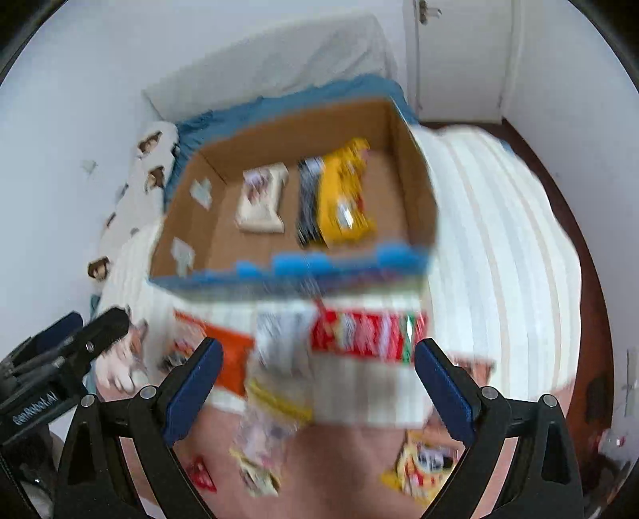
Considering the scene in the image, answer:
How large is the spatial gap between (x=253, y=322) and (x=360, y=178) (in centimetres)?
26.9

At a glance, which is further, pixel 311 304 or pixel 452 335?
pixel 311 304

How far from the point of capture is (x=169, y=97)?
3.760ft

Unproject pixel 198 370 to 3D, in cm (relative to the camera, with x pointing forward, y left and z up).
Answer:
(8.3, 4.6, -3.9)

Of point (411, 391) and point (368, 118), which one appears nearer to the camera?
point (411, 391)

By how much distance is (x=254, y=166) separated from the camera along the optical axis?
0.409 meters

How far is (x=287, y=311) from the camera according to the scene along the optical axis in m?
0.322

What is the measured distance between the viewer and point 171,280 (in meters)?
0.265

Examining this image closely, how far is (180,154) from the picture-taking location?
3.922 ft

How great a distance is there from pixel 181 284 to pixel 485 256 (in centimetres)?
37.7

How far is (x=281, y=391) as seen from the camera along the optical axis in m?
0.286

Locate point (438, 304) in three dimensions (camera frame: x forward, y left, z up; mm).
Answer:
(262, -141, -40)

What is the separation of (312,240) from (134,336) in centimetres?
36.7

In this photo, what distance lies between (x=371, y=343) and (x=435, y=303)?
89 mm

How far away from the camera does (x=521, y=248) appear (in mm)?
241

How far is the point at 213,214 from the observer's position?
1.375 ft

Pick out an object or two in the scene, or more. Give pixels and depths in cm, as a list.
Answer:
- white striped blanket [499, 248]: 25.3 cm
- red wrapper [366, 333]: 28.0 cm

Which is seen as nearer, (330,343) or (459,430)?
(459,430)
